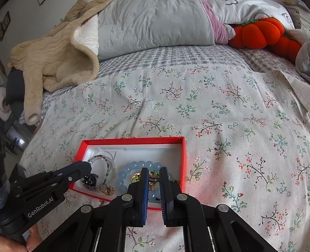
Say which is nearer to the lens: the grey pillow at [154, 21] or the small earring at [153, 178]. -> small earring
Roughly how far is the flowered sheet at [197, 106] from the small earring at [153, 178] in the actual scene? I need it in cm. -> 20
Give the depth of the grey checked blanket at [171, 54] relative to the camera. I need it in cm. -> 47
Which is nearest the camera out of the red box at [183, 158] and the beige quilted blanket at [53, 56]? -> red box
